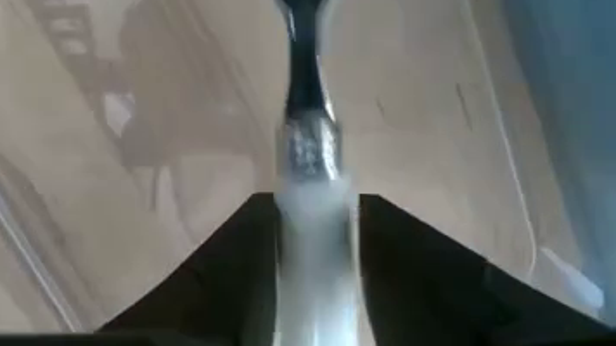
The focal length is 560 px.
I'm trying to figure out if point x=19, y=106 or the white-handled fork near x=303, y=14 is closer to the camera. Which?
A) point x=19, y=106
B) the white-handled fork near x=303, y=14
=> B) the white-handled fork near x=303, y=14
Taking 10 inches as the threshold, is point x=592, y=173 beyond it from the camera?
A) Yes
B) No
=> B) No
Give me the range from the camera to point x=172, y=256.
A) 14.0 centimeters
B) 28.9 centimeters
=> A) 14.0 centimeters
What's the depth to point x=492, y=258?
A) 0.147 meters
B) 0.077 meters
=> A) 0.147 meters
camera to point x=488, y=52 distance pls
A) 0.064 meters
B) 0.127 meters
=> B) 0.127 meters
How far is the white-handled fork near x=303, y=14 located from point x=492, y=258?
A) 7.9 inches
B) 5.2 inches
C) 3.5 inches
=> C) 3.5 inches
